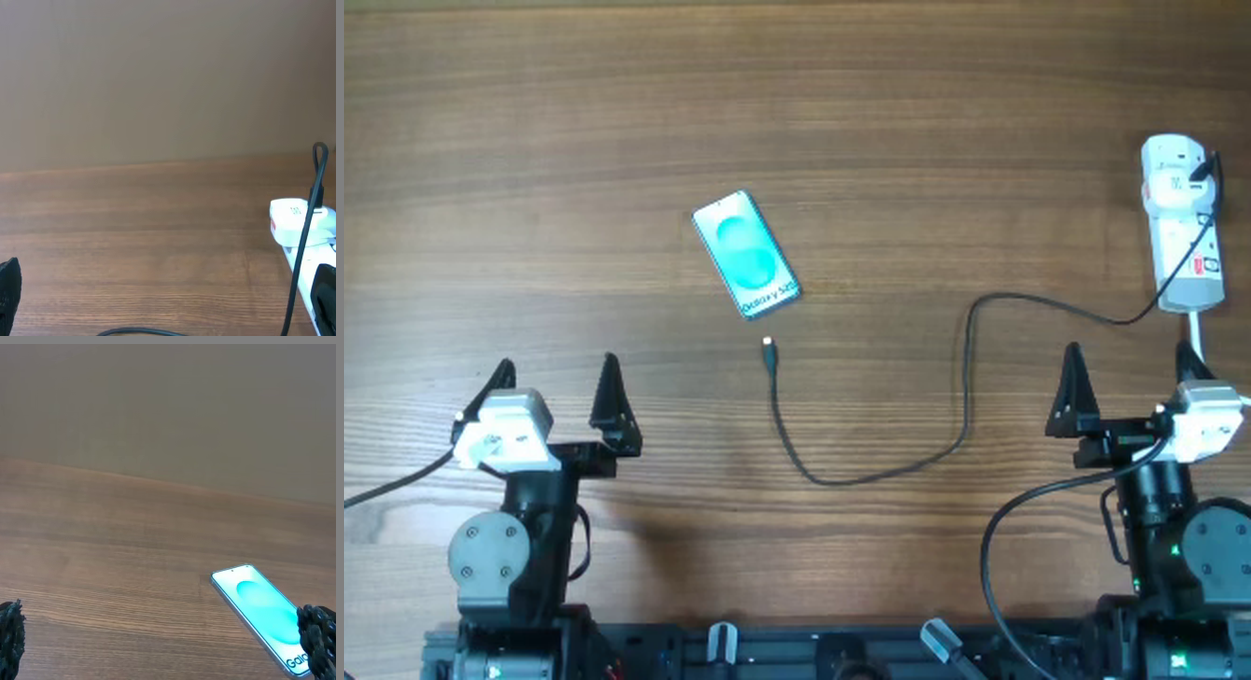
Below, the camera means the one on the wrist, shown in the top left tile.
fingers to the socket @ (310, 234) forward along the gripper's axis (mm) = 194
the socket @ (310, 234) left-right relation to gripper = right
